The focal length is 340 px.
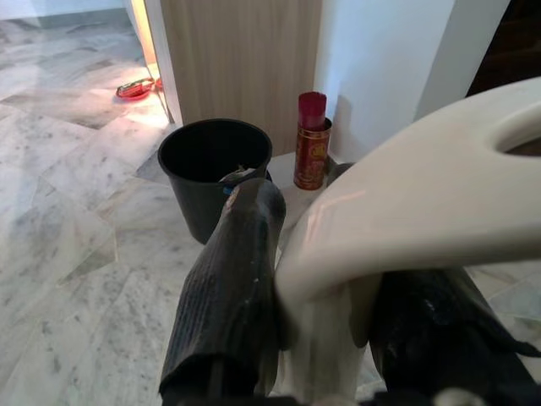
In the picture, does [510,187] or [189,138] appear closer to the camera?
[510,187]

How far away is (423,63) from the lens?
71.7 cm

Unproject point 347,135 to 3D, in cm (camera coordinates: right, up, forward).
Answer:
(22.8, 18.6, 100.3)

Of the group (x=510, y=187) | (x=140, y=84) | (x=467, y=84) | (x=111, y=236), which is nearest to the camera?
(x=510, y=187)

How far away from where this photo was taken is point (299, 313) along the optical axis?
66mm

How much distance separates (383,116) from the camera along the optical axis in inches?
33.48

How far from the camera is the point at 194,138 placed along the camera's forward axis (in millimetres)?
930

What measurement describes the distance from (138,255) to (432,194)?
0.948m

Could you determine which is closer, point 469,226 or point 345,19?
point 469,226

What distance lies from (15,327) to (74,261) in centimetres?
18.9

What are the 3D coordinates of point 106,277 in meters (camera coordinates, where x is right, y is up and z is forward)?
(-0.417, -0.199, 0.875)

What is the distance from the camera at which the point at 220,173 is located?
39.93 inches

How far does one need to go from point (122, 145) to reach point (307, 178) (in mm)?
715

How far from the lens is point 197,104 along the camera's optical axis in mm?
985

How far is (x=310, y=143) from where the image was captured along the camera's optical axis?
982 mm

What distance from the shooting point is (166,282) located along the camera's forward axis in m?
0.864

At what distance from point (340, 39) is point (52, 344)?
3.340ft

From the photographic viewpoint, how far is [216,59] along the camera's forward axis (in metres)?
0.919

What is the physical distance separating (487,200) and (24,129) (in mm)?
1672

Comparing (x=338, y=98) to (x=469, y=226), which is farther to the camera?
(x=338, y=98)

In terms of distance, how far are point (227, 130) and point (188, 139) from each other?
0.363 feet

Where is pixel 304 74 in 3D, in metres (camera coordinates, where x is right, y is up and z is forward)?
(0.108, 0.384, 1.057)

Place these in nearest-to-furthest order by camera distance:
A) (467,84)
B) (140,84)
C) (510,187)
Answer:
(510,187)
(467,84)
(140,84)
